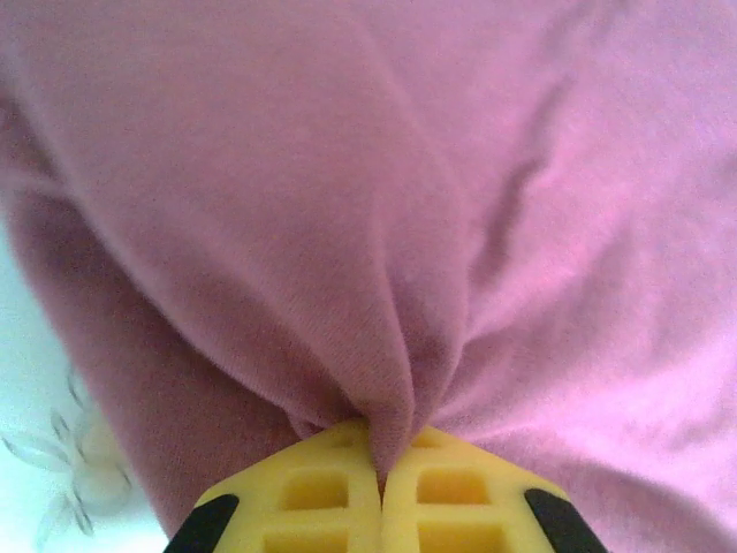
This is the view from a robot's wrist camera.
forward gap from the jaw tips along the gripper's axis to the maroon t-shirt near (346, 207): 1.0 inches
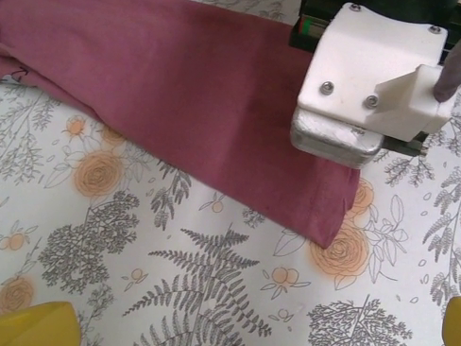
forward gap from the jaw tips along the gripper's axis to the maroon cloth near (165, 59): 10.7 inches
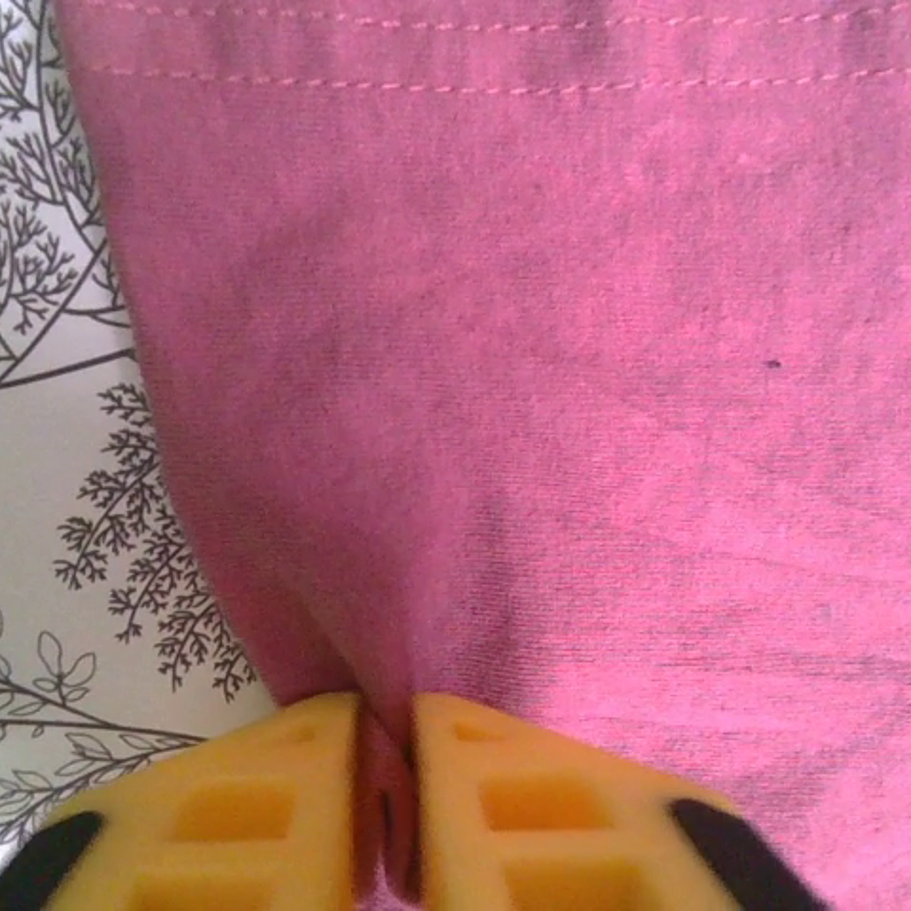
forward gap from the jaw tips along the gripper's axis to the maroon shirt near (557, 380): 0.5 inches
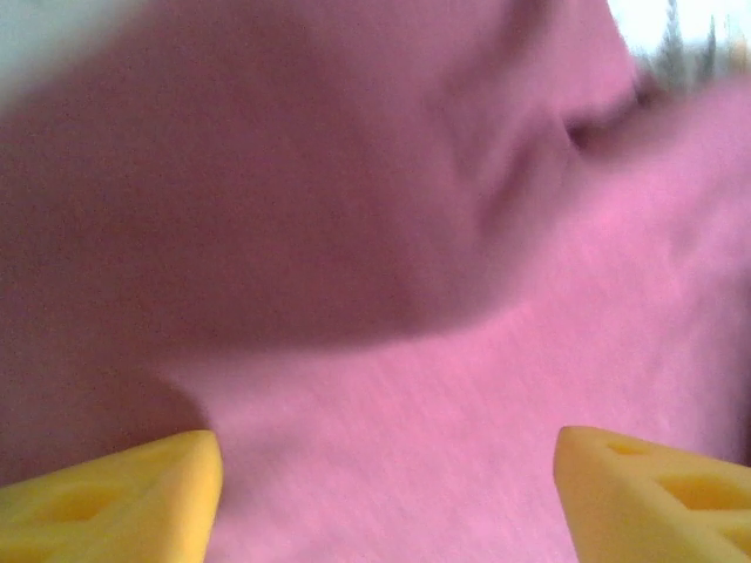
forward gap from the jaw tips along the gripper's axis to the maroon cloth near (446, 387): 1.1 inches
